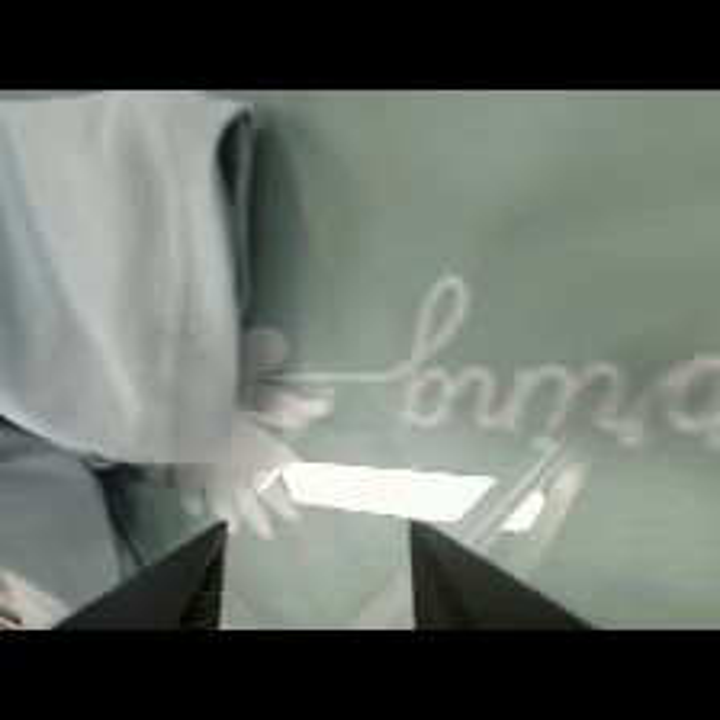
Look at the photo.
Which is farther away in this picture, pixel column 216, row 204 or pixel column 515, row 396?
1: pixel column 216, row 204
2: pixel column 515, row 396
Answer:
1
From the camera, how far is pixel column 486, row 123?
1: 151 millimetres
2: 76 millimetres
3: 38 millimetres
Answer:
1
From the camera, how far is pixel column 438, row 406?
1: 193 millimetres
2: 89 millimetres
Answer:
1
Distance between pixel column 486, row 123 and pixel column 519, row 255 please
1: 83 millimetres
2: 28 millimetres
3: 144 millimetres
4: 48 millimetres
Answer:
2
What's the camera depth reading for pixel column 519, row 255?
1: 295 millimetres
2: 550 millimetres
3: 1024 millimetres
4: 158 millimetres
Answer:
4
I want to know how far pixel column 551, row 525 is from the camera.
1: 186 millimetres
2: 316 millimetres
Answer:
1
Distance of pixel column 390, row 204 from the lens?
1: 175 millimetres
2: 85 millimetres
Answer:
1
